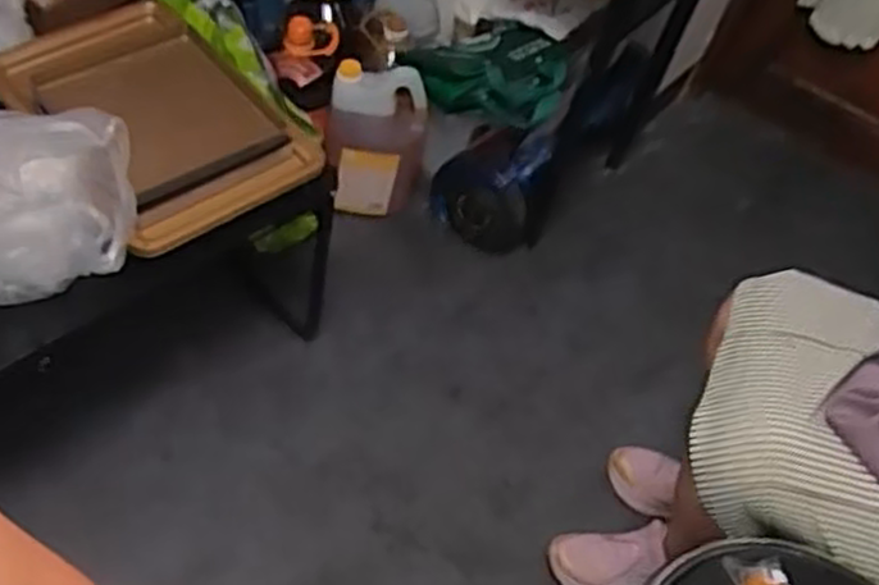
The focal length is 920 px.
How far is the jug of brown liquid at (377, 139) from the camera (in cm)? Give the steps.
Opposite edges: (382, 68), (369, 219)
Actual size ≈ 30.7 cm
Apparent size = √((382 - 369)² + (219 - 68)²) = 152 px
Depth = focal length × actual size / apparent size = 920 × 30.7 / 152 = 185.8 cm
